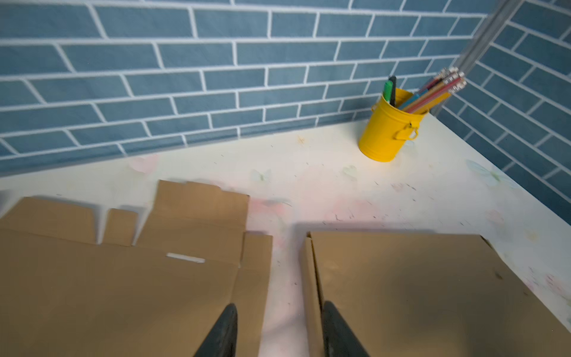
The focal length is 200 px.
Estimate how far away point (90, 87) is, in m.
0.329
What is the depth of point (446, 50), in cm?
53.3
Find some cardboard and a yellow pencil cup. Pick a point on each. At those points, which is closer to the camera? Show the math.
Cardboard: at (108, 299), depth ≈ 25.8 cm
Yellow pencil cup: at (391, 127), depth ≈ 40.6 cm
Comparison: 25.8 < 40.6
Closer to the camera: cardboard
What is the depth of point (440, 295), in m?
0.241
